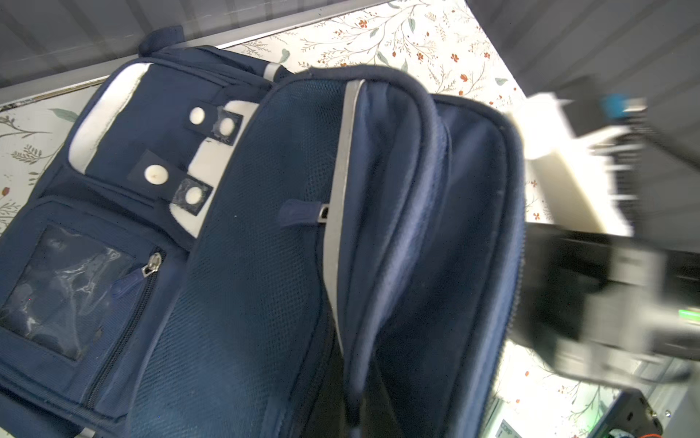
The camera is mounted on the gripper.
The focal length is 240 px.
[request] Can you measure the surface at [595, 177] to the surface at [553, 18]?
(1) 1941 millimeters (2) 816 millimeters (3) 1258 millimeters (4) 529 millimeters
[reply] 4
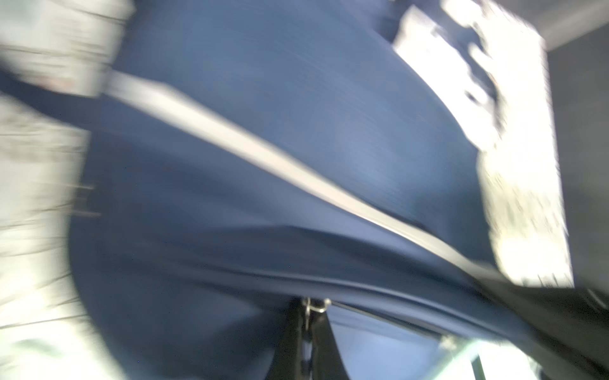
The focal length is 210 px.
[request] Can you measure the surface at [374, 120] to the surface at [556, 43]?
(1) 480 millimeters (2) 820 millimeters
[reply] 2
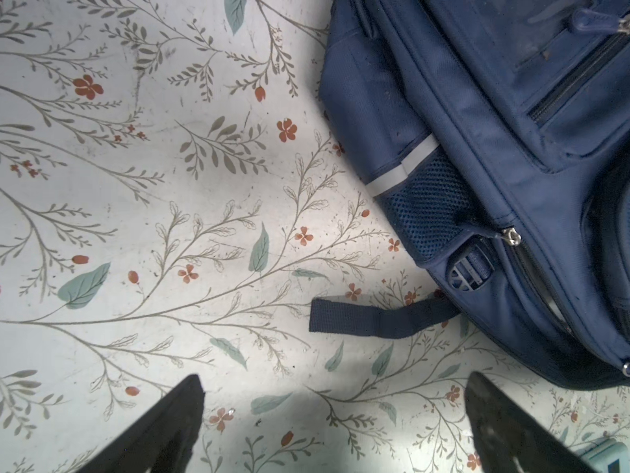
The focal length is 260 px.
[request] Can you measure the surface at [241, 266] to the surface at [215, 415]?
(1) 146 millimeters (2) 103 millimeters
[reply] 2
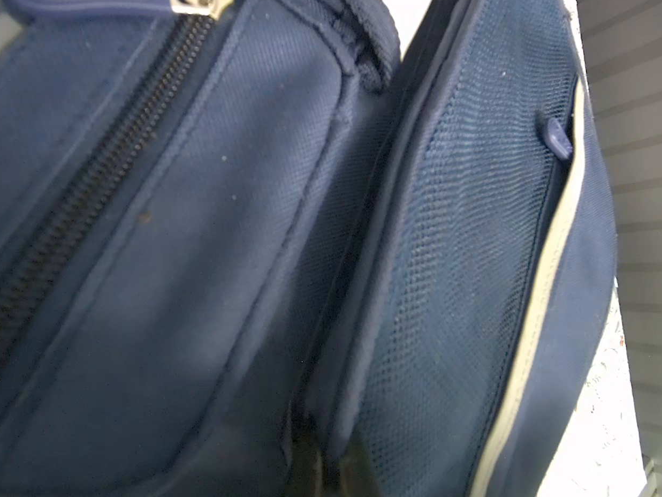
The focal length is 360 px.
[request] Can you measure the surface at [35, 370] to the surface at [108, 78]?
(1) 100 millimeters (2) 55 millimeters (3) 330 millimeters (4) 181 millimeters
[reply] 2
